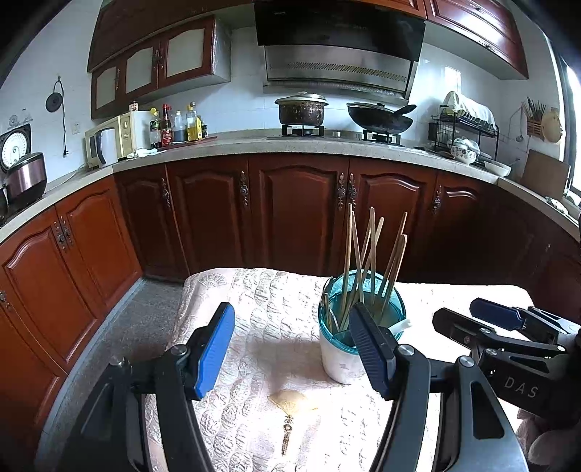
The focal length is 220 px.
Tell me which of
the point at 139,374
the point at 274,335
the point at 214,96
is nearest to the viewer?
the point at 139,374

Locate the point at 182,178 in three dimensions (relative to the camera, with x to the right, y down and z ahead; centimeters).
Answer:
(-49.2, -32.3, 89.7)

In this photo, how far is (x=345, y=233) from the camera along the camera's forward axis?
96.6 cm

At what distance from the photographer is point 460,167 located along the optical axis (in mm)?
711

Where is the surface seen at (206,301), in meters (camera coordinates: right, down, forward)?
(-0.163, 0.102, 0.404)

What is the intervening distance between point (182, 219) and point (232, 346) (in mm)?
847

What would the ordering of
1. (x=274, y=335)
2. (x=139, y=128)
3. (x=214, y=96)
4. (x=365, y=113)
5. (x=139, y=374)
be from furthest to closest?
1. (x=214, y=96)
2. (x=139, y=128)
3. (x=365, y=113)
4. (x=274, y=335)
5. (x=139, y=374)

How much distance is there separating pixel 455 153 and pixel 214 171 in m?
1.212

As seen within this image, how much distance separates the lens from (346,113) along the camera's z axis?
1.158 m

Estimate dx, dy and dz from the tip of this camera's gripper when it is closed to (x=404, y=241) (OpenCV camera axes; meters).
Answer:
(0.153, -0.046, 0.139)

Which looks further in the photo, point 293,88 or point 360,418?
point 293,88

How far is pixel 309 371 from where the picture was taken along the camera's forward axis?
319mm

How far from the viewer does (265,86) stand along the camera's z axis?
1078 millimetres

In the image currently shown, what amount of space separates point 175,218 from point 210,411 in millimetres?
963

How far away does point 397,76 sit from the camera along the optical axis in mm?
892

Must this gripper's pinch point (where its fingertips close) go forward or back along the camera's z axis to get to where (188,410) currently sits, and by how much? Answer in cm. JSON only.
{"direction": "back", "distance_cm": 7.9}

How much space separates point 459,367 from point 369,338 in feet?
0.145

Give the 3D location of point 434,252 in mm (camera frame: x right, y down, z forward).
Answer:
(729, 13, 955)

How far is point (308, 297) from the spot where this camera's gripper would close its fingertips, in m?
0.295

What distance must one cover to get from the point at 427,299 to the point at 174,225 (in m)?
1.102

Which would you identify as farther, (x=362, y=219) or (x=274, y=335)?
(x=362, y=219)

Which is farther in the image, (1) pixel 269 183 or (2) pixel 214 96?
(2) pixel 214 96

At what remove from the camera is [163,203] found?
964 millimetres

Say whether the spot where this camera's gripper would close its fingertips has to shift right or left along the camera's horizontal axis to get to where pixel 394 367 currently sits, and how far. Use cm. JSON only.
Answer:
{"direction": "right", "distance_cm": 4.1}

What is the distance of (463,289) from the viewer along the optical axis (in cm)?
38.6

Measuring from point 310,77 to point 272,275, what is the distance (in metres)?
1.206

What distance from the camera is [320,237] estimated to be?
0.992 m
